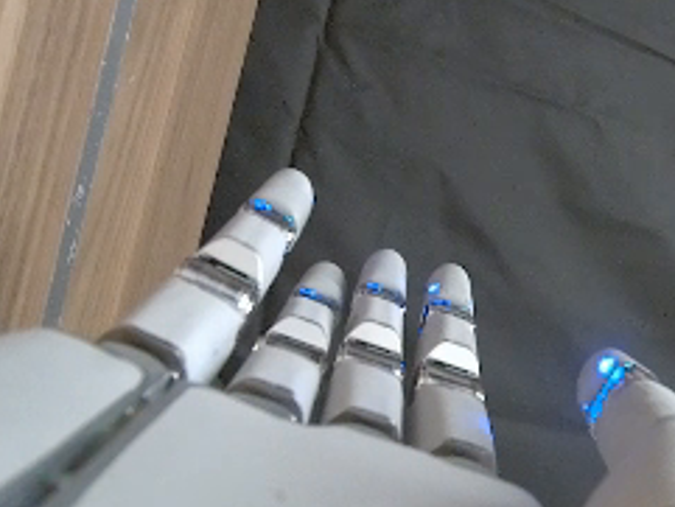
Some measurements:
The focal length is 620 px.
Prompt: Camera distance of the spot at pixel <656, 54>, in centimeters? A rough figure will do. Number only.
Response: 59

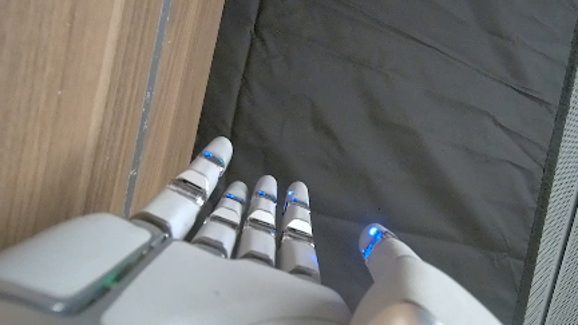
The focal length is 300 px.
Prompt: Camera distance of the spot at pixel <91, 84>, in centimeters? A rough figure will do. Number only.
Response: 18

